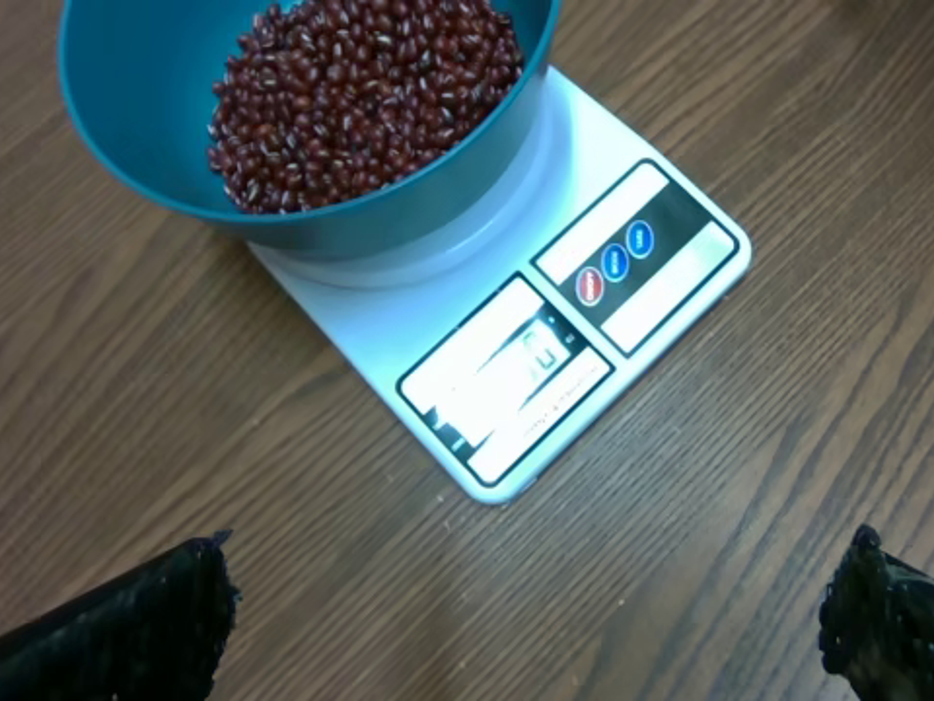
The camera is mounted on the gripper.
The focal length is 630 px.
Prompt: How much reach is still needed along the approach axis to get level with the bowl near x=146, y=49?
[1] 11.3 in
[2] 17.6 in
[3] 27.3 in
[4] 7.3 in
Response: [4] 7.3 in

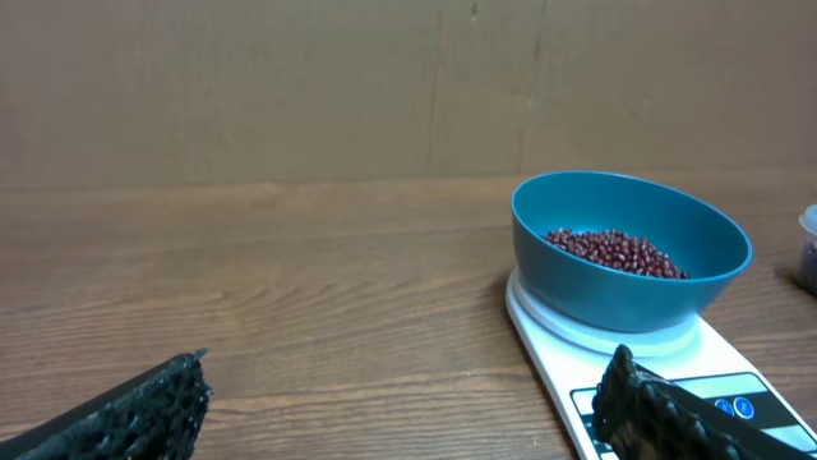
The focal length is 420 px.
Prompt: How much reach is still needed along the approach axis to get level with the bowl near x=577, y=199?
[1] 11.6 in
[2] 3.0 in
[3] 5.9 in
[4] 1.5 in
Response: [1] 11.6 in

